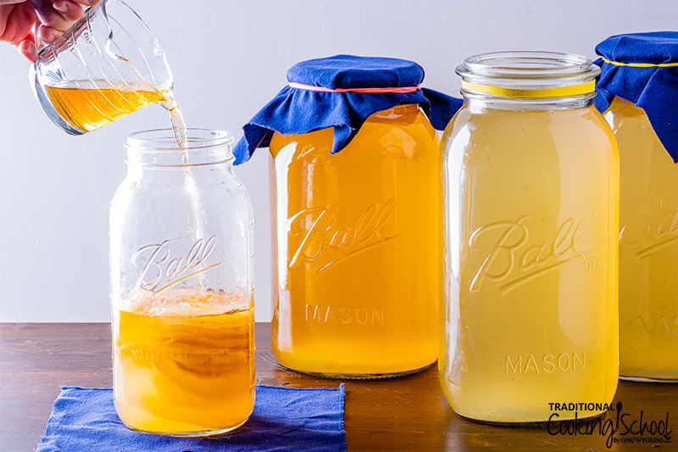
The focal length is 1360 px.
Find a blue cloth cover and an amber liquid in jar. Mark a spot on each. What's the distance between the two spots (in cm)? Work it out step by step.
Blue cloth cover: at (341, 104), depth ≈ 114.2 cm
Amber liquid in jar: at (359, 248), depth ≈ 119.0 cm
Offset across the image ≈ 12.2 cm
Depth offset = 119.0 − 114.2 = 4.8 cm
Total distance = √(offset across the image² + depth offset²) = √(12.2² + 4.8²) = 13.1 cm
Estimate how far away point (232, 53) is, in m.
1.346
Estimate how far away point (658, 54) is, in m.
1.113
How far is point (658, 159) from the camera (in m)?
1.142
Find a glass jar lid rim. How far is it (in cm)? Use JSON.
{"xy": [527, 66], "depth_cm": 111.4}
